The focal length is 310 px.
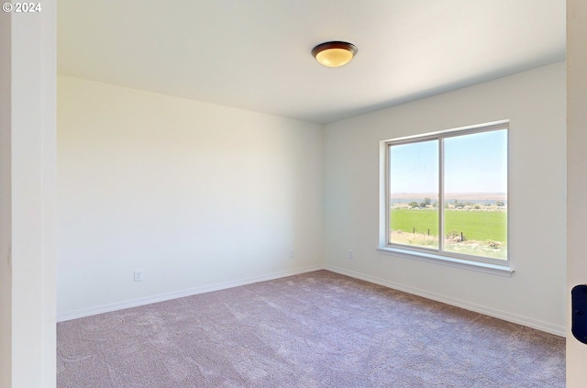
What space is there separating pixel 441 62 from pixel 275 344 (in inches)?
115

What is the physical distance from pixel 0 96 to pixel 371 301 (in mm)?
3789

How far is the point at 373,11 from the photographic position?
6.68ft

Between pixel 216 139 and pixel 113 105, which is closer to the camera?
pixel 113 105

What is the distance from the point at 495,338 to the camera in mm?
2748

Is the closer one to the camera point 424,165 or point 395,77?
point 395,77

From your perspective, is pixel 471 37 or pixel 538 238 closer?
pixel 471 37

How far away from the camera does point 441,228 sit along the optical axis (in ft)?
12.7

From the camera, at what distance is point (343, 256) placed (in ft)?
16.2

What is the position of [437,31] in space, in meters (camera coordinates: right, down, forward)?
(1.08, -1.21, 2.27)

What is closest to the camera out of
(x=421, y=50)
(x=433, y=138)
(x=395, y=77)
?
(x=421, y=50)

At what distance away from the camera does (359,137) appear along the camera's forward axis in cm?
469

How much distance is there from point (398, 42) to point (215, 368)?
288 cm

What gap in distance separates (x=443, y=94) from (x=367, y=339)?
9.45 feet

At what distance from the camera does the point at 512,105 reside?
3.09 metres

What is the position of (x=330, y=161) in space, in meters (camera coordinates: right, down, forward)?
(0.63, -0.55, 5.18)

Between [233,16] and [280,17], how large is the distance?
32 cm

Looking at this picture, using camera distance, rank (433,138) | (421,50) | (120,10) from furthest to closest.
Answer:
(433,138) → (421,50) → (120,10)

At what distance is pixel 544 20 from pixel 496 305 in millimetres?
2656

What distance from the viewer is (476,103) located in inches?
132

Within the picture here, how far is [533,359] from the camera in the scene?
2.40 m

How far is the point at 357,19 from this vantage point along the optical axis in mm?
2131

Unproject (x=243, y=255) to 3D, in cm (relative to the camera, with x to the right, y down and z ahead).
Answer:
(-72, 88, 439)
